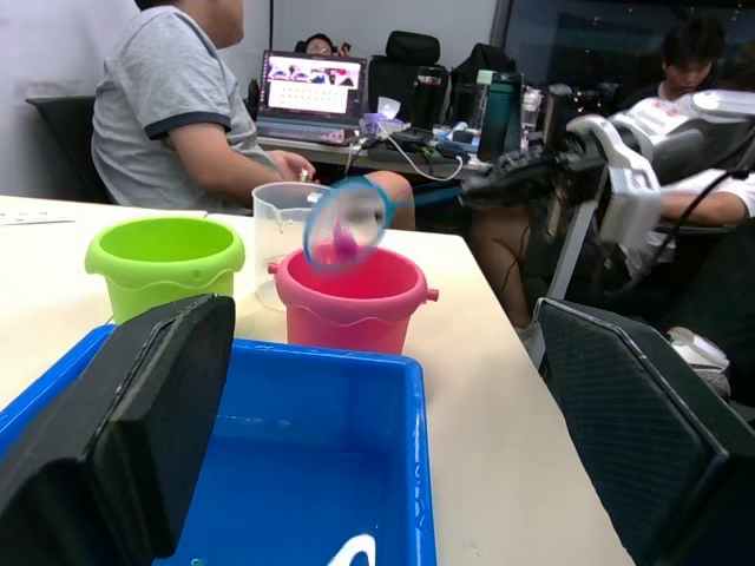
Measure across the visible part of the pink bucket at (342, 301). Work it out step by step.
Real size ~ 10.7 cm
Edge pixels: (282, 301), (426, 301)
Apparent size = 426 - 282 = 144 px
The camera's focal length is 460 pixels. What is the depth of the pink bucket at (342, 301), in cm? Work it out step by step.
Depth = focal length * real size / apparent size = 460 * 10.7 / 144 = 34.2 cm
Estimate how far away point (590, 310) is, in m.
0.083
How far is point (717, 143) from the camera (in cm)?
33.7
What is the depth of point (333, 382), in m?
0.278
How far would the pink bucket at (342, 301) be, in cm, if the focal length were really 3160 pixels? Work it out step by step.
Depth = focal length * real size / apparent size = 3160 * 10.7 / 144 = 234.8 cm
